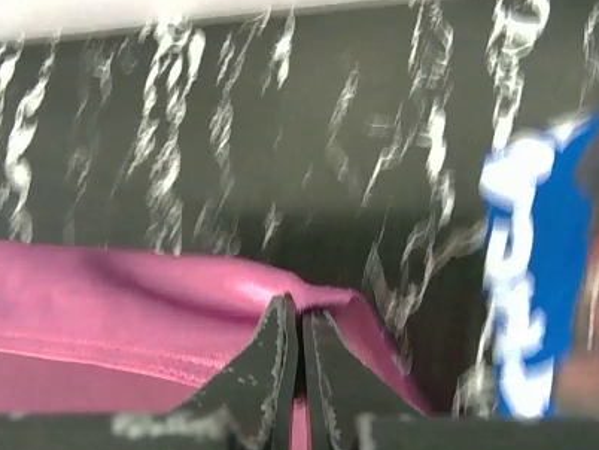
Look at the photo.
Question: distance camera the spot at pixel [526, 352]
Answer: 0.242 m

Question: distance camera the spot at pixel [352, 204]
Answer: 0.319 m

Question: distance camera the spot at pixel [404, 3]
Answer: 0.321 m

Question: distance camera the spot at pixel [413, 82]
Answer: 0.313 m

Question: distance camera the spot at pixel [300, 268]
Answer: 0.327 m

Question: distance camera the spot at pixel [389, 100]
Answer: 0.318 m

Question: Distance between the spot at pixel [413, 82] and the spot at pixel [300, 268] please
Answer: 0.118 m

